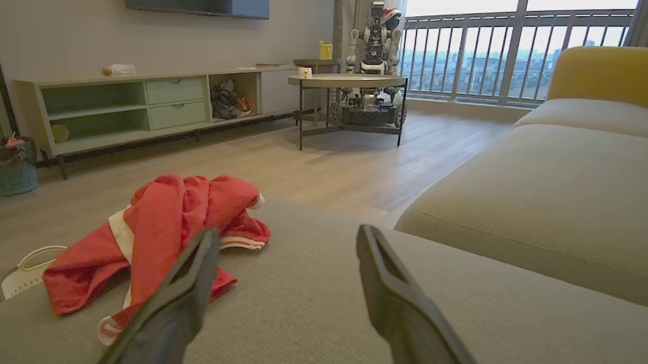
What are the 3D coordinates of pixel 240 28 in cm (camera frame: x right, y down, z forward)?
(-68.9, -126.2, 285.4)

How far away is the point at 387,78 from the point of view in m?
2.334

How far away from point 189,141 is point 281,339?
2.514 metres

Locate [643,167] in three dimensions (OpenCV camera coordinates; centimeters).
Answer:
(79.2, -3.5, 92.5)

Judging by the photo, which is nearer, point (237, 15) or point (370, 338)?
point (370, 338)

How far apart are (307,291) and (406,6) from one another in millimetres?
4276

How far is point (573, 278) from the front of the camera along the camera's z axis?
1.790 feet

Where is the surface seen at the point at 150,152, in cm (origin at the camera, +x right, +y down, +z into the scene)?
(-117.9, -20.4, 223.9)

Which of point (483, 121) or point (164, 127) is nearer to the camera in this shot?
point (164, 127)

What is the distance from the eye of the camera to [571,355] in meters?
0.291

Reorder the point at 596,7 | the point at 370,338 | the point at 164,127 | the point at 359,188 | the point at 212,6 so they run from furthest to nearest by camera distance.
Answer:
the point at 596,7
the point at 212,6
the point at 164,127
the point at 359,188
the point at 370,338

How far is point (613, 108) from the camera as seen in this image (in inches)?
76.48

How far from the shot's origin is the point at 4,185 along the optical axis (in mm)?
1444

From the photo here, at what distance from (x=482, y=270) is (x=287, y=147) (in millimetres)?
2127

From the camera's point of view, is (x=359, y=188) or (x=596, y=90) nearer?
(x=359, y=188)

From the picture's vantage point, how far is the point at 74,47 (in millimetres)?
1900

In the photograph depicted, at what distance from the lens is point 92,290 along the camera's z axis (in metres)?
0.335

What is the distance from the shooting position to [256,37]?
300.6 cm

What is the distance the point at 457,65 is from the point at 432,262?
395.3 centimetres

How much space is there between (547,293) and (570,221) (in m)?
0.285

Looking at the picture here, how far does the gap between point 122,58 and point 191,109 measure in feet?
1.788

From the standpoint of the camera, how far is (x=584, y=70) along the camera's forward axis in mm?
2446

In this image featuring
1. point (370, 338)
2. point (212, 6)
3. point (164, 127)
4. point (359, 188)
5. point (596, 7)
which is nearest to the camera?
point (370, 338)
